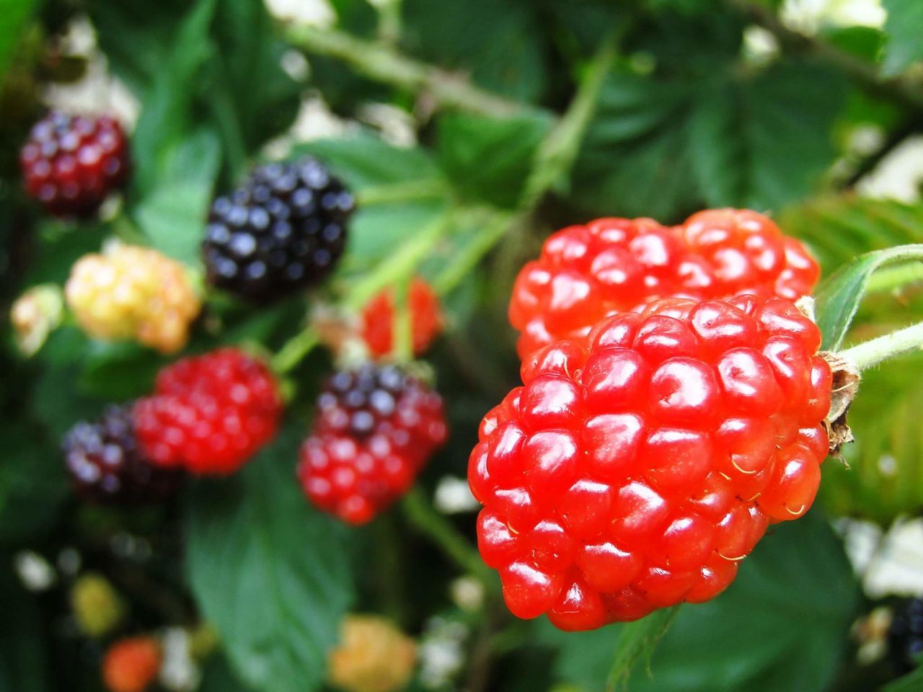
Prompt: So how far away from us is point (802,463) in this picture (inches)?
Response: 3.9 inches.

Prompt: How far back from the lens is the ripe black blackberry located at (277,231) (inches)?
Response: 5.9 inches.

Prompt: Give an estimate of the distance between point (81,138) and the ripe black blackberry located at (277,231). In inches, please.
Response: 1.5 inches.

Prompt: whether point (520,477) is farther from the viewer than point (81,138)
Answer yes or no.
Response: No.

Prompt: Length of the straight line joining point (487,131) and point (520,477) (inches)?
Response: 2.7 inches.

